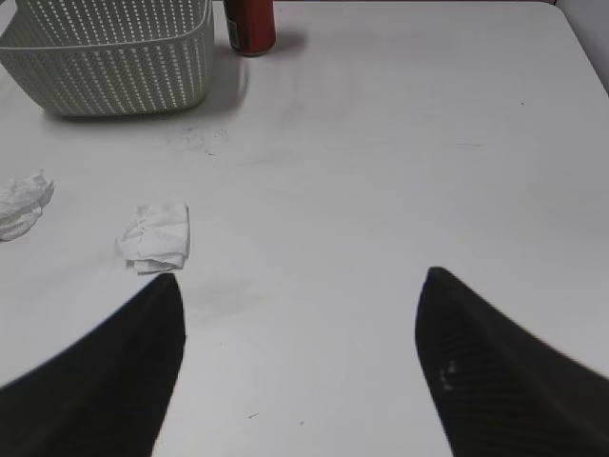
Would you say the spot at (158,396) sits under 20 cm away from the camera? Yes or no?
Answer:
Yes.
Which is nearer to the camera, would you say: the spot at (26,55) or the spot at (296,346)?
Answer:
The spot at (296,346).
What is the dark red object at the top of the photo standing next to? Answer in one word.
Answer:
Basket
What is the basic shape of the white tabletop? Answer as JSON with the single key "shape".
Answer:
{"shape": "rectangle"}
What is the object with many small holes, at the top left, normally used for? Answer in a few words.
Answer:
Holding or carrying things
Compare the depth of the basket @ (109,57) and the spot at (323,82); which is closer to the camera?
Answer:
The basket @ (109,57).
